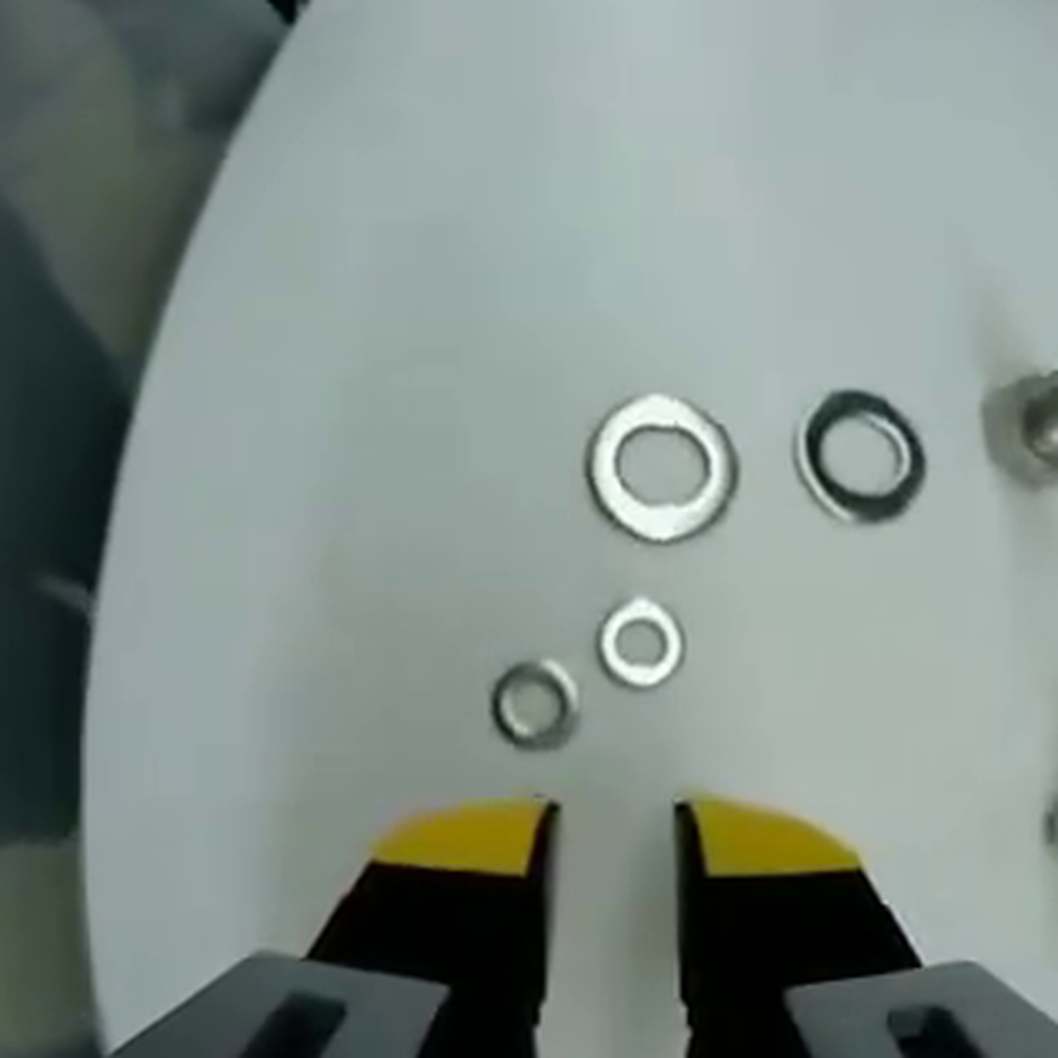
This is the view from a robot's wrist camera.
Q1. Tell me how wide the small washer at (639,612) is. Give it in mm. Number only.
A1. 18

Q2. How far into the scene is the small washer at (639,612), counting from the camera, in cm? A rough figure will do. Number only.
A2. 16

